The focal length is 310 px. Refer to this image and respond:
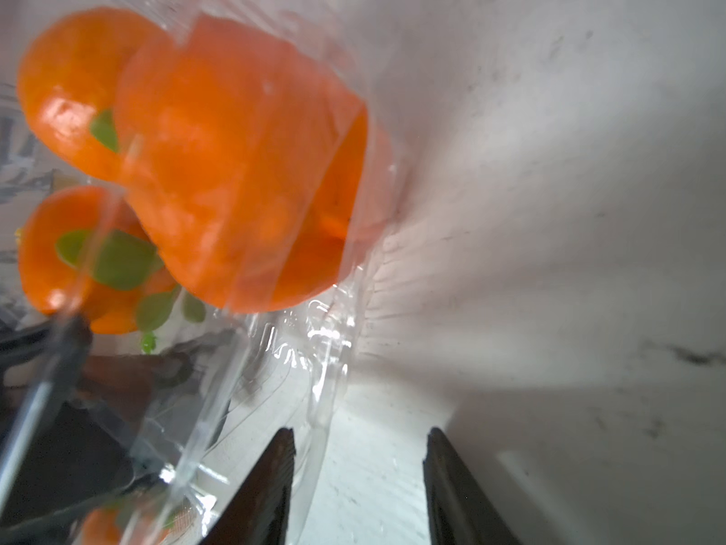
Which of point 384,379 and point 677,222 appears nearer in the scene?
point 677,222

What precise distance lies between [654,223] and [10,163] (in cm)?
85.8

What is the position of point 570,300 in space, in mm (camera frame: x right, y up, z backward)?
(50, -6, -74)

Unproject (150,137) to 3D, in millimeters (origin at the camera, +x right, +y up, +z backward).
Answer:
(-54, 32, -76)

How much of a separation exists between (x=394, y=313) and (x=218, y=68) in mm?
87

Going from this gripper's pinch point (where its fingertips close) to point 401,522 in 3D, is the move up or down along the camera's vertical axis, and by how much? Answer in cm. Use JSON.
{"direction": "down", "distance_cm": 3.5}

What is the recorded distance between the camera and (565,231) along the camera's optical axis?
0.07m

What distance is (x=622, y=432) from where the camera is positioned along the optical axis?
0.07m

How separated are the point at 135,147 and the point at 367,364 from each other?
4.02 inches

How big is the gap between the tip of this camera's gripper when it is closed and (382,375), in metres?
0.03

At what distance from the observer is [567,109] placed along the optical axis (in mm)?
73

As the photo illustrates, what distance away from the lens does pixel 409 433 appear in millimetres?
110

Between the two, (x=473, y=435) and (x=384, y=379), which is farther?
(x=384, y=379)

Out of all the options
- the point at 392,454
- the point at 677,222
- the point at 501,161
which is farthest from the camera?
the point at 392,454

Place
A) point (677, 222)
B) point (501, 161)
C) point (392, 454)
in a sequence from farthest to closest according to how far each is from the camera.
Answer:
point (392, 454) > point (501, 161) > point (677, 222)

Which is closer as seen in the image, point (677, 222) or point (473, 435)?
point (677, 222)

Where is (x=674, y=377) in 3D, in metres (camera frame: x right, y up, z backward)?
(0.062, -0.019, -0.062)

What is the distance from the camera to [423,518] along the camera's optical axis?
0.10 m

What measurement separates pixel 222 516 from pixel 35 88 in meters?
0.12

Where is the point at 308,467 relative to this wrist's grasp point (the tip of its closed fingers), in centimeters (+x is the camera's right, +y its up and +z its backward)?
(-2.7, -4.2, -6.0)

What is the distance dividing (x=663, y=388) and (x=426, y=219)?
0.223 ft

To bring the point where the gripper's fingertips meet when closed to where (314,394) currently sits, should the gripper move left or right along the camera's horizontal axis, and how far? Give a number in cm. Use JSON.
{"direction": "left", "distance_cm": 2.4}

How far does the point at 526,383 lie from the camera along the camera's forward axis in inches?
3.22

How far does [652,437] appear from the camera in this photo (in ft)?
0.21

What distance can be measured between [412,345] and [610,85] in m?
0.08

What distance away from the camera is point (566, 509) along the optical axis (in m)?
0.07

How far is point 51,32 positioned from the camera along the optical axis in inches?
3.57
